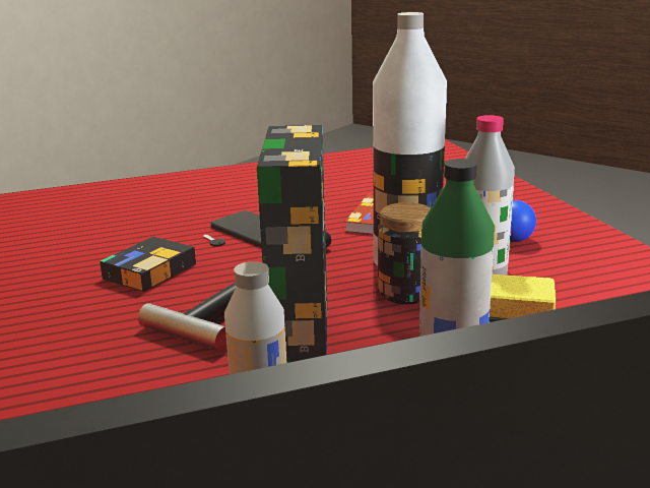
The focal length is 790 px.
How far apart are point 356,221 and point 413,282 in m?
0.243

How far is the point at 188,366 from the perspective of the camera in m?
0.806

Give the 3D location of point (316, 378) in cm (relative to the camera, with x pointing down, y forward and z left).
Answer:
(5.3, 31.1, 0.3)

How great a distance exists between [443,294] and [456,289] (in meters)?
0.014

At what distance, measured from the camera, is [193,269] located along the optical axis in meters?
1.025

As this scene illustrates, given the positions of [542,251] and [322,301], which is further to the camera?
[542,251]

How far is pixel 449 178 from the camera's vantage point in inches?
28.99

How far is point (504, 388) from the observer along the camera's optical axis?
0.340 metres

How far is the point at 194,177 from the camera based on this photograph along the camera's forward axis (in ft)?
4.556

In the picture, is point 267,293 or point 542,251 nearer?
point 267,293

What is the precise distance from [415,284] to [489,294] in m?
0.142

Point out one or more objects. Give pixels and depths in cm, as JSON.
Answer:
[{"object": "box", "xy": [147, 263], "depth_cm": 98.3}, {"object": "bottle", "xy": [456, 254], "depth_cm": 74.0}, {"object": "jar", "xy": [400, 251], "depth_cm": 89.0}]

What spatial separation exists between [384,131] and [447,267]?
9.98 inches

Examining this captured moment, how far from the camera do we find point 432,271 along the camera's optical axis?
2.492ft

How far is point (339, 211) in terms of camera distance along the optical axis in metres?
1.209

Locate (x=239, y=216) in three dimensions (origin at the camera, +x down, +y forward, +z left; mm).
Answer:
(-42, 1181, 128)

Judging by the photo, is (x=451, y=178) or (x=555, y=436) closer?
(x=555, y=436)

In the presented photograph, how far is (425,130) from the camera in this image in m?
0.930
